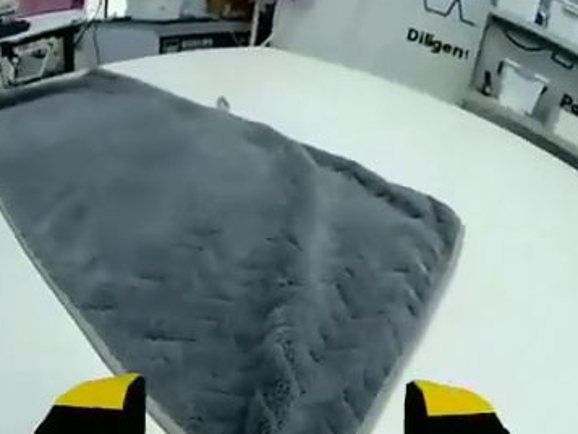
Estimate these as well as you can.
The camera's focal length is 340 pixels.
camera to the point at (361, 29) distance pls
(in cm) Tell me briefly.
The estimated depth of the point at (361, 29) from the camera is 238.7 centimeters.
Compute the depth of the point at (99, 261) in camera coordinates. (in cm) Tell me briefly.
The distance between the lens and the point at (99, 261) is 20.8 centimeters.
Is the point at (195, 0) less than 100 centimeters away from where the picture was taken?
no
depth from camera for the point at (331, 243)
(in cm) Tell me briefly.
From where the picture was taken, the point at (331, 243) is about 26.0 centimeters away.
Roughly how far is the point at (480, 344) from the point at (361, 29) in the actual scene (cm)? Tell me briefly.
The estimated distance from the point at (361, 29) to the point at (480, 344) is 272.1 centimeters.
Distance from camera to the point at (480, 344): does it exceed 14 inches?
no
